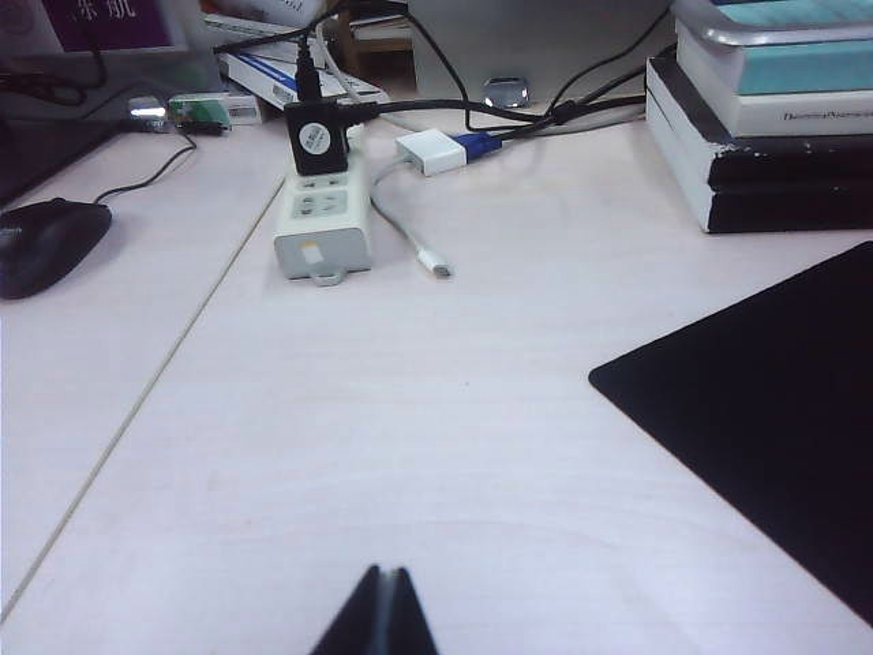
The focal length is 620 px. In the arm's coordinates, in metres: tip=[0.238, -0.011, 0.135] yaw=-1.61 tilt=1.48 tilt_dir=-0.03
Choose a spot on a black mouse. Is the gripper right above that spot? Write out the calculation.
Black mouse: pixel (49, 235)
Spot straight below the gripper: below the image
Gap right in the image ≈ -0.270 m
Gap up in the image ≈ 0.319 m
Image right, in the arm's axes = (cos(yaw), sin(yaw)) = (cos(-1.61), sin(-1.61)) = (-0.039, -0.999)
Image up, in the arm's axes = (-sin(yaw), cos(yaw)) = (0.999, -0.039)
Move = gap right × image right + gap up × image up = -0.270 × (-0.039, -0.999) + 0.319 × (0.999, -0.039) = (0.329, 0.257) m
Target = tip + move = (0.238, -0.011) + (0.329, 0.257) = (0.567, 0.246) m
Distance to move = √(0.329² + 0.257²) = 0.417 m
Lined up (within 0.02 m)? 0.417 ≥ 0.02, so no
